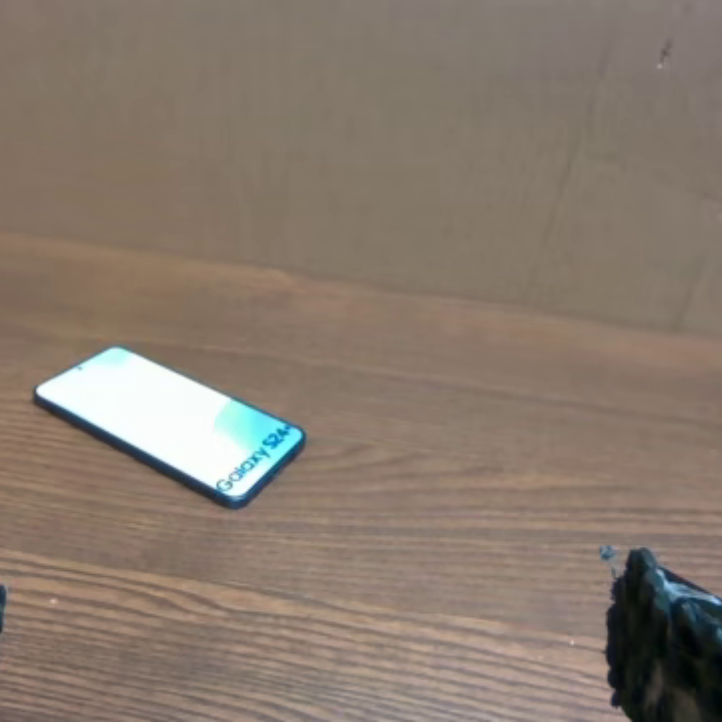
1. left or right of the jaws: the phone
left
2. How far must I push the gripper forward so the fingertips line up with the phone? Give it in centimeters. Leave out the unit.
25.7
